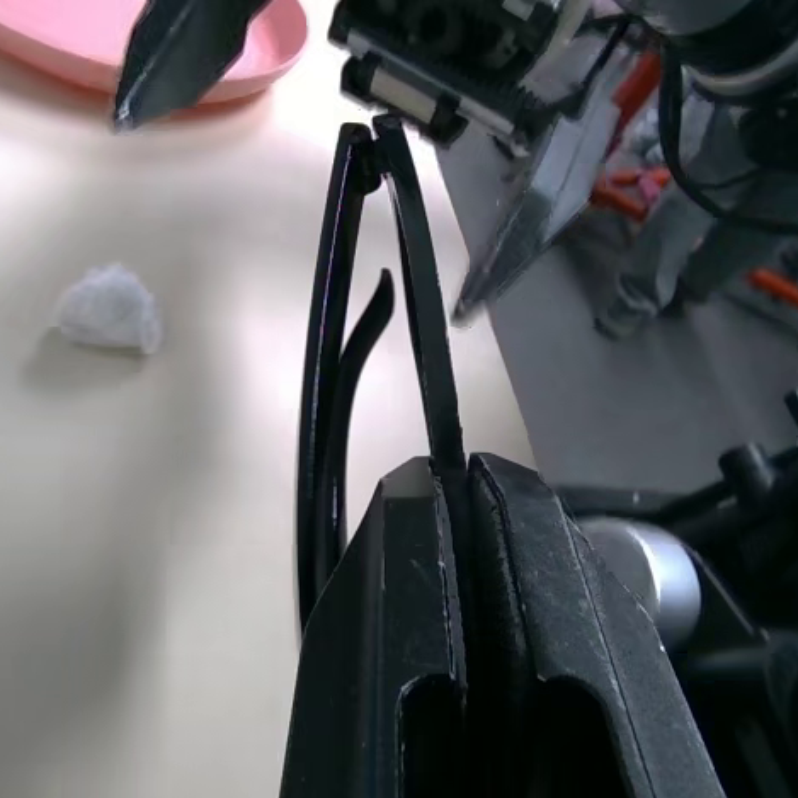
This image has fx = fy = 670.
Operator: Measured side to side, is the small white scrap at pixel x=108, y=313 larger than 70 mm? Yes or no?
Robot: No
